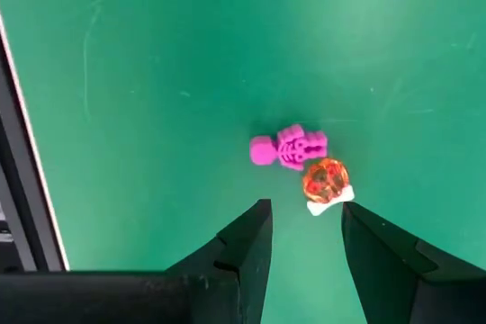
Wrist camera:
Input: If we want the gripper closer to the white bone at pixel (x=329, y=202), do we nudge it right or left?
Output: right
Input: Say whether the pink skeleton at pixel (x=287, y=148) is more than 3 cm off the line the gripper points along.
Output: No.
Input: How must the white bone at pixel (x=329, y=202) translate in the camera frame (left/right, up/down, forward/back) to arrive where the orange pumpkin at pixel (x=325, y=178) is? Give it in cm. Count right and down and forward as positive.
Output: (-0.2, -1.1, -0.2)
